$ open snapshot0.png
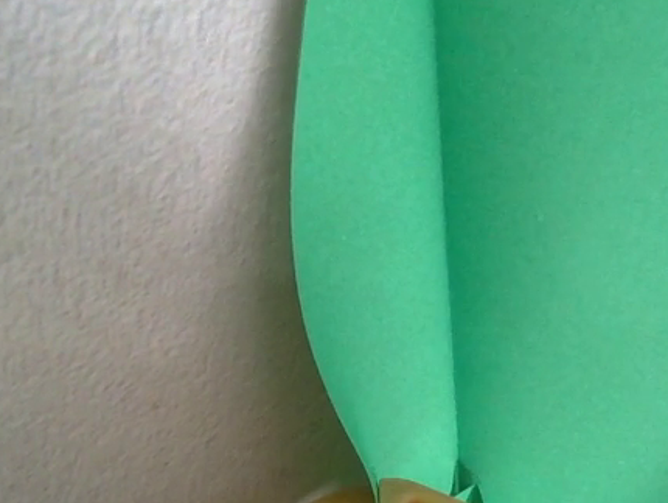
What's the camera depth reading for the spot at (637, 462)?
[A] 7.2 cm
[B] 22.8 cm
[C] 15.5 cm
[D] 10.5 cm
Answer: [D]
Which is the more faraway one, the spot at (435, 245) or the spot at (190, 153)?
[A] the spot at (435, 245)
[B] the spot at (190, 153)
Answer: [A]
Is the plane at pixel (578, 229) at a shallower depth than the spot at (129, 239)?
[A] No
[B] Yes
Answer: [A]
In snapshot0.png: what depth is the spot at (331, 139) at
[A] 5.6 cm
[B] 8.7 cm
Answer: [B]
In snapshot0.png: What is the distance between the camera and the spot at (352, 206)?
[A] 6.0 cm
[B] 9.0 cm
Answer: [B]
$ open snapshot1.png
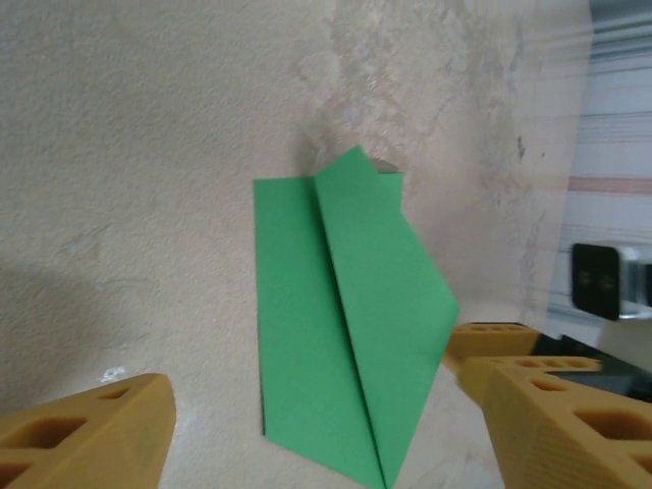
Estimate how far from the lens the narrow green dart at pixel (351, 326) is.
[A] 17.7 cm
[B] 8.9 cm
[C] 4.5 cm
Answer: [A]
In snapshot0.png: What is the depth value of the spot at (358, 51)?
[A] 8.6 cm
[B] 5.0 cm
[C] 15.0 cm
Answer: [A]
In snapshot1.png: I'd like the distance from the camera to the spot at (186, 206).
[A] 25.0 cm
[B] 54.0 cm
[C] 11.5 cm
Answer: [C]
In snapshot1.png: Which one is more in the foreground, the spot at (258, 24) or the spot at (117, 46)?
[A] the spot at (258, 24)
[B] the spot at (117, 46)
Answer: [B]
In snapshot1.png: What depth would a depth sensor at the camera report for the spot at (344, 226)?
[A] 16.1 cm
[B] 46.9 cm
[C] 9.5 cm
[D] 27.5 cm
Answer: [A]
